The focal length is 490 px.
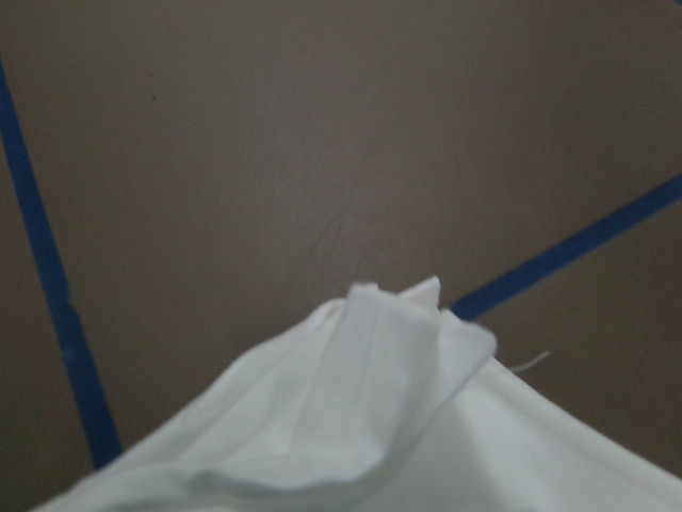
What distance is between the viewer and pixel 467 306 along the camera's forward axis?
0.201 metres

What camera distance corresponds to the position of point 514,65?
0.283 metres

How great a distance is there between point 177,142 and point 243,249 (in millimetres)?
78

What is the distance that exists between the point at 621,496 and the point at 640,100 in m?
0.206

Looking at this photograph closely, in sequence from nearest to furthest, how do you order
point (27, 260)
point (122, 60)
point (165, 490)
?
point (165, 490)
point (27, 260)
point (122, 60)

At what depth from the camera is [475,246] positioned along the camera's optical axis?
0.217 m

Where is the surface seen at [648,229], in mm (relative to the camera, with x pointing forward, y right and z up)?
(220, 137, 11)

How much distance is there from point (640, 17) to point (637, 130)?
10.5 cm

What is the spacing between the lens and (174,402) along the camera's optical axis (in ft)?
0.594

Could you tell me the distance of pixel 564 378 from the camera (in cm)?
18.5

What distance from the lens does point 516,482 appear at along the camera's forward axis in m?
0.163

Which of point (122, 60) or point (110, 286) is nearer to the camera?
point (110, 286)

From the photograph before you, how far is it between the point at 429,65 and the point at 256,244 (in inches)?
5.97

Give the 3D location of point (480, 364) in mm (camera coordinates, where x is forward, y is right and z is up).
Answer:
(184, 51, -41)

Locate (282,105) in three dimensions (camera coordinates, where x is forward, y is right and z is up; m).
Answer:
(0.267, -0.032, 0.081)

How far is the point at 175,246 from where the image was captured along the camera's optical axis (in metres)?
0.219

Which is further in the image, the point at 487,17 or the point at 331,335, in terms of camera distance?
the point at 487,17

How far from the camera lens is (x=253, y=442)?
6.67 inches

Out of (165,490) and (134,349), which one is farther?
(134,349)

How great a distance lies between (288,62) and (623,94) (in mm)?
188

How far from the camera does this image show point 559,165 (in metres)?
0.241

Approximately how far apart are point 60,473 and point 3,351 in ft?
0.188

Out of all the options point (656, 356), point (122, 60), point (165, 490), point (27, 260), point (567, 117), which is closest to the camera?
point (165, 490)
